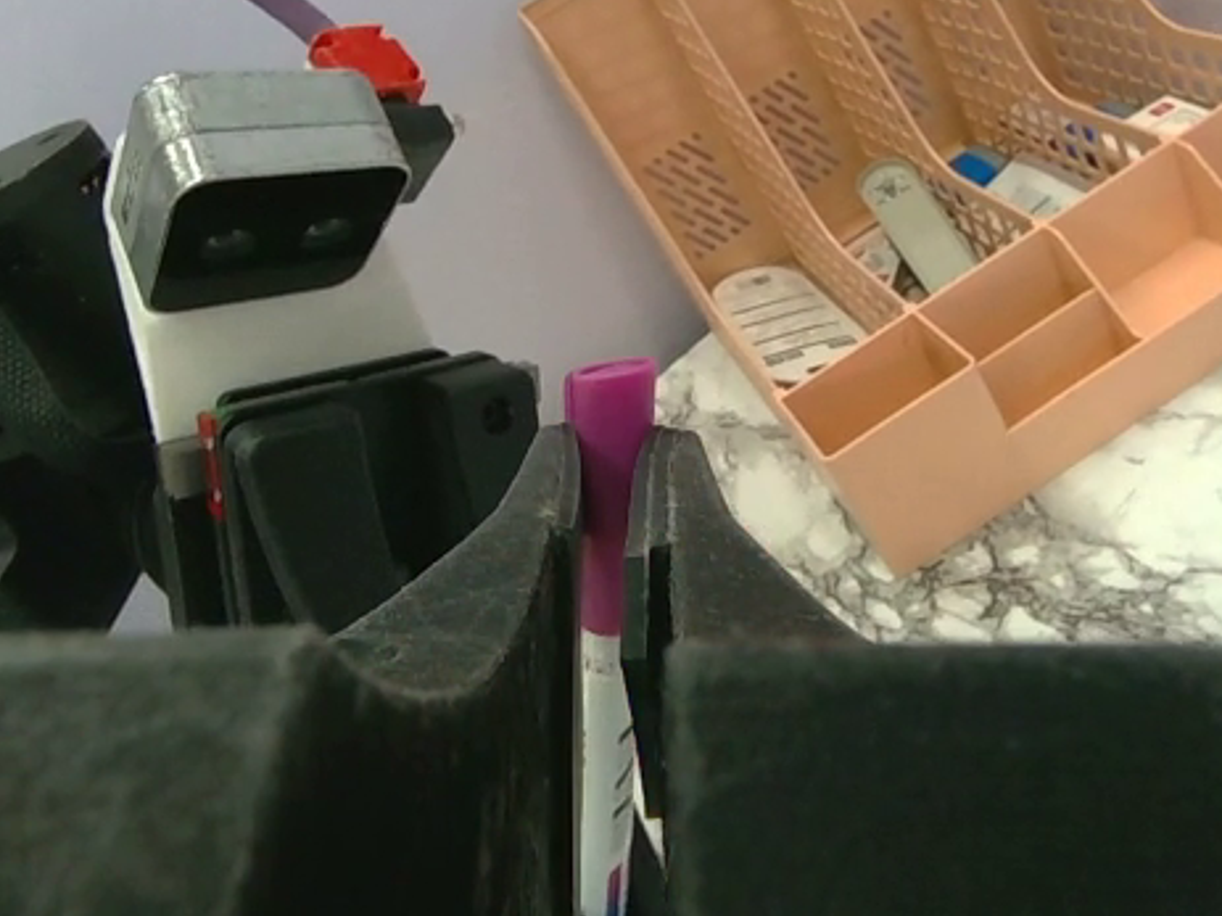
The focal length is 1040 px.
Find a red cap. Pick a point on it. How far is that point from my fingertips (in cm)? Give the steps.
Where the fingertips would meet: pixel (622, 446), depth ~ 14.9 cm
Red cap: pixel (357, 48), depth ~ 20.4 cm
Forward = object depth - fingertip depth = 20.4 - 14.9 = 5.5 cm
Right of the fingertips ~ -5.5 cm
Down from the fingertips ~ -7.1 cm
Total distance = sqrt(forward**2 + right**2 + down**2) = sqrt(5.5**2 + (-5.5)**2 + (-7.1)**2) = 10.5 cm
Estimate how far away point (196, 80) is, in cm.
16.8
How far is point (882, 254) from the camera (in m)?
0.708
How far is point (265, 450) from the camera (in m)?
0.176
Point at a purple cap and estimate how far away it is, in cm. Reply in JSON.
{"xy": [608, 394], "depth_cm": 13.4}
